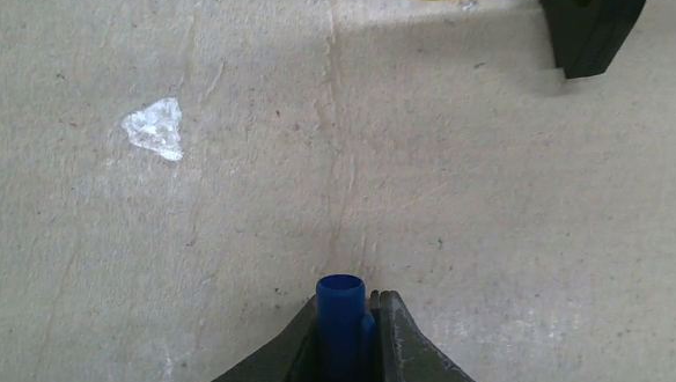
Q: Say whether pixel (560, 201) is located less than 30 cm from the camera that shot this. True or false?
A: True
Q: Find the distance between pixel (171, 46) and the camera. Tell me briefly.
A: It's about 14.6 cm away.
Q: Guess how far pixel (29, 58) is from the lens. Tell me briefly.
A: Maybe 14.4 cm.
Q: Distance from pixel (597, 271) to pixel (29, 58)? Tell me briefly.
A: approx 18.2 cm
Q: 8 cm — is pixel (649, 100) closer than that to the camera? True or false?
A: False
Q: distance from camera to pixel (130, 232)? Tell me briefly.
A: Estimated at 14.8 cm.
